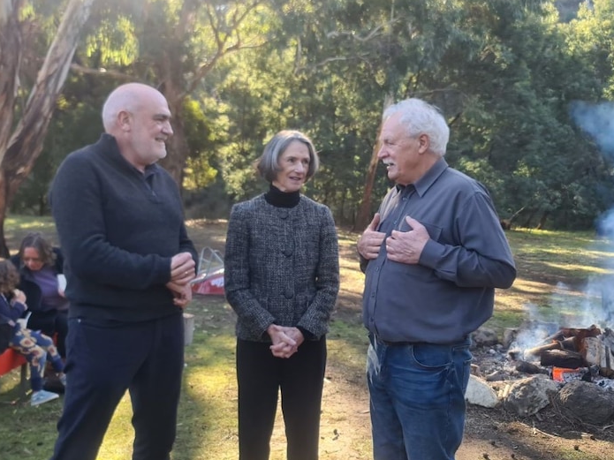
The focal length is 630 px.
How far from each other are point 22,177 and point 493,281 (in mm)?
9147

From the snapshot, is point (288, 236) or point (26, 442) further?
point (26, 442)

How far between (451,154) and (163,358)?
1893 cm

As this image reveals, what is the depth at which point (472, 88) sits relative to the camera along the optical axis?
64.5 feet

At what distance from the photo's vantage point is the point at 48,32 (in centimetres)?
1257

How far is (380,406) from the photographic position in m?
2.51

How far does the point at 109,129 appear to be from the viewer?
2.51 meters

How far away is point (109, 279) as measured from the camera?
2.34m

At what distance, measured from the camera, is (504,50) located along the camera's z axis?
59.6 feet

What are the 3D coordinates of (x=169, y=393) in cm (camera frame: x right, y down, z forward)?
(-58, 69, 264)

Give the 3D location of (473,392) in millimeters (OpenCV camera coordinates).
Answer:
(1224, 1193, 4671)

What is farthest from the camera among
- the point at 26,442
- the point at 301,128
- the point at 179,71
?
the point at 301,128

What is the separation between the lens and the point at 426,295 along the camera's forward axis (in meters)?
2.29

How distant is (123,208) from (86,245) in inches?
8.4

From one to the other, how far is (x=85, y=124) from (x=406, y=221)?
18.5 m

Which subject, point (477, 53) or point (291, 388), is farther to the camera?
point (477, 53)

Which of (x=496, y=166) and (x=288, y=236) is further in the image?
(x=496, y=166)

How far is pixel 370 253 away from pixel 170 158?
40.5ft

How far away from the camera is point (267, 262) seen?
270 cm

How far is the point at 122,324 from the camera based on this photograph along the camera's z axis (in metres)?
2.44

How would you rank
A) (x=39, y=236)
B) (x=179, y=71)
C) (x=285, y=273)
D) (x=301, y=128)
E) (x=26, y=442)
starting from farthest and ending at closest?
(x=301, y=128)
(x=179, y=71)
(x=39, y=236)
(x=26, y=442)
(x=285, y=273)

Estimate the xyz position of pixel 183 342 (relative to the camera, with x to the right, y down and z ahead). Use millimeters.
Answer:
(-538, 487, 2732)

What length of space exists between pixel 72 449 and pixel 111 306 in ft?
1.86
